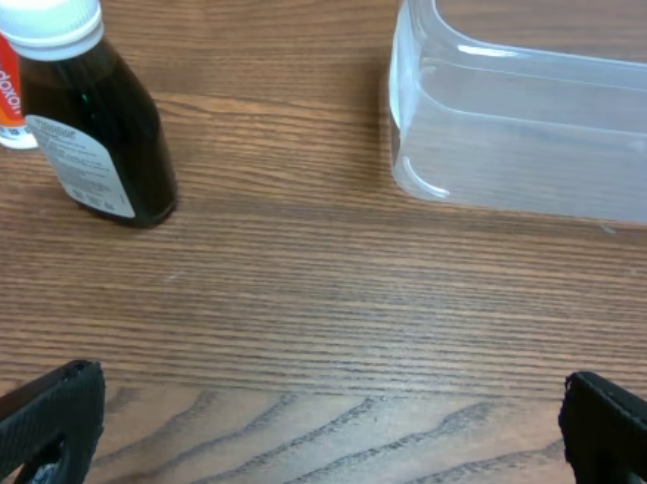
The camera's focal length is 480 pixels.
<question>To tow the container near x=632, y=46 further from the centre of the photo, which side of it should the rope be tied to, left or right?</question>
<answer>right</answer>
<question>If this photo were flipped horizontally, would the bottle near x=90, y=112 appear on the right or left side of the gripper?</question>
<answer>right</answer>
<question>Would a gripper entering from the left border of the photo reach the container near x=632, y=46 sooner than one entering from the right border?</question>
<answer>no</answer>
